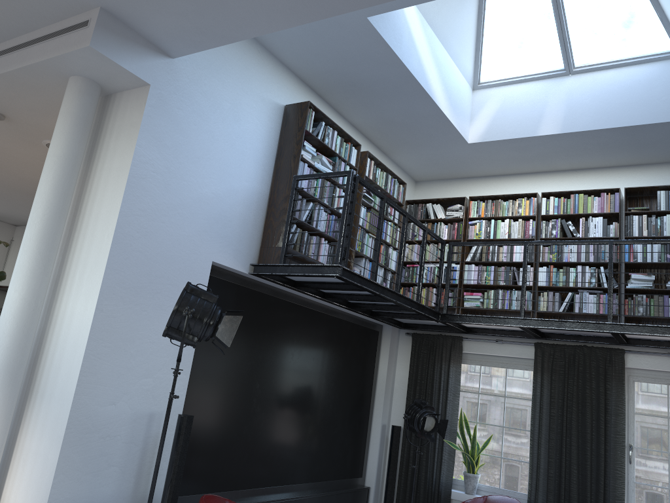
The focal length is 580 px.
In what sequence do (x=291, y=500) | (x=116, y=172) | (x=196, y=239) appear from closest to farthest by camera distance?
(x=116, y=172) → (x=196, y=239) → (x=291, y=500)

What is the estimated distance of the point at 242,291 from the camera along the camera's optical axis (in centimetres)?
528

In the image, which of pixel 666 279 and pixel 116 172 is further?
pixel 666 279

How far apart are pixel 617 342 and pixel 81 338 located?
536cm

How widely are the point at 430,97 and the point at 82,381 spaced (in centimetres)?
412

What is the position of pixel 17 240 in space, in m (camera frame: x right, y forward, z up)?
(-5.54, 10.12, -0.22)

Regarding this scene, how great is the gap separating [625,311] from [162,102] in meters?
5.06

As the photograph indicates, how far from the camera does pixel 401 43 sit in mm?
5354

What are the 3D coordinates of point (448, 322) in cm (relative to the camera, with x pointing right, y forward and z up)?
(126, 645, -105)

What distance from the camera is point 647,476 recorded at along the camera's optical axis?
235 inches

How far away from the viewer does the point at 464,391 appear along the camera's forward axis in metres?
7.17

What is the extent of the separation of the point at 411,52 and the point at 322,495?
463 cm

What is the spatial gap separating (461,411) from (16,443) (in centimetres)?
453

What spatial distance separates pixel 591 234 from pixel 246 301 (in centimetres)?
396

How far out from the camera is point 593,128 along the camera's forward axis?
6.11 metres

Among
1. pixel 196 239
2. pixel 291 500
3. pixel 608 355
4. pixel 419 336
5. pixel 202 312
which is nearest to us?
pixel 202 312

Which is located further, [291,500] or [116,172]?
[291,500]

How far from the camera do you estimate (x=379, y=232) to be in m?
5.34

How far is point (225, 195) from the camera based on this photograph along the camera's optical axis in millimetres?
4956

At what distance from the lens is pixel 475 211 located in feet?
24.2

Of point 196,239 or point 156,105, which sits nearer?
point 156,105

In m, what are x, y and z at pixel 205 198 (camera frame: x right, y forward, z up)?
(-1.07, 4.75, 0.25)

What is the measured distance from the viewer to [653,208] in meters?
6.54
